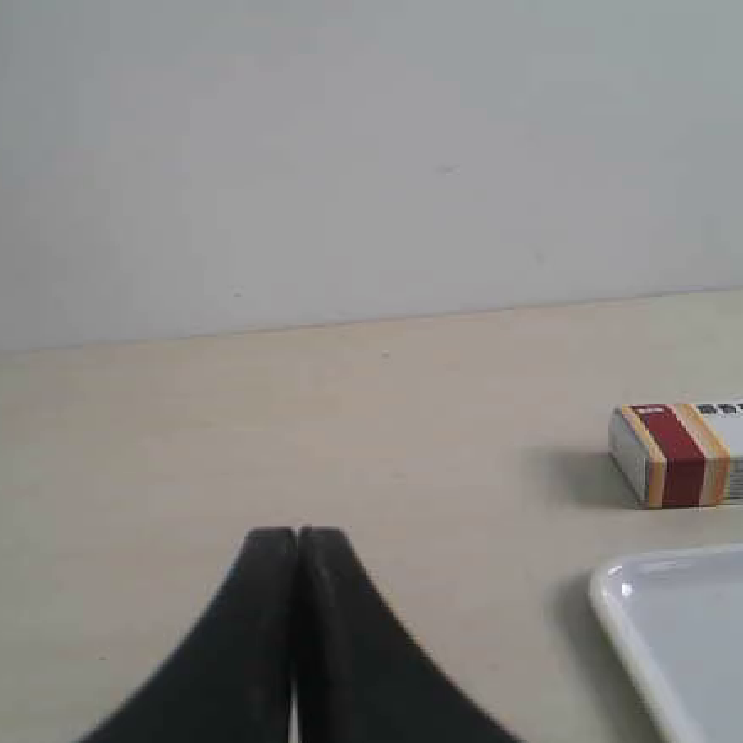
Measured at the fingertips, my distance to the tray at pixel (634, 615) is 302 mm.
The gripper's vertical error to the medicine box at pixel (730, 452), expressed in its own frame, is 120 mm down.
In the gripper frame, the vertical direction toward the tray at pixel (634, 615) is down.
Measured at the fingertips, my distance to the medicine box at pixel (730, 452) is 382 mm.
